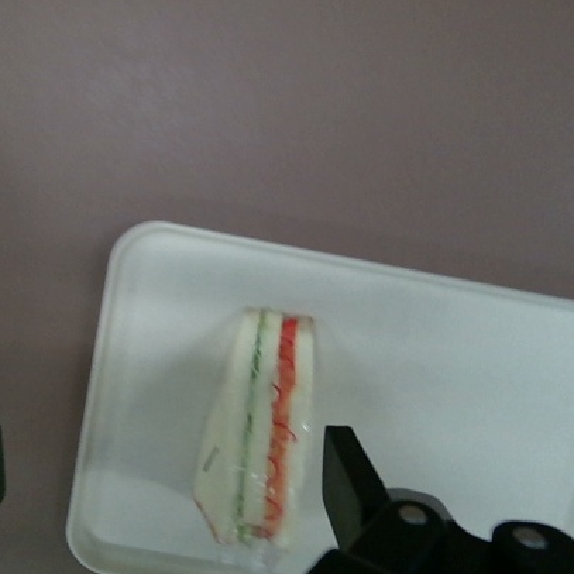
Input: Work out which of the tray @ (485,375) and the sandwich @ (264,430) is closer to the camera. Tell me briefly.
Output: Of the tray @ (485,375) and the sandwich @ (264,430), the lower depth value goes to the sandwich.
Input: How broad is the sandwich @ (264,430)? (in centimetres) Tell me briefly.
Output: The true width of the sandwich @ (264,430) is 6.8 cm.
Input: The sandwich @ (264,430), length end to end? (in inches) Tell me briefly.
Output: End to end, the sandwich @ (264,430) spans about 5.8 in.
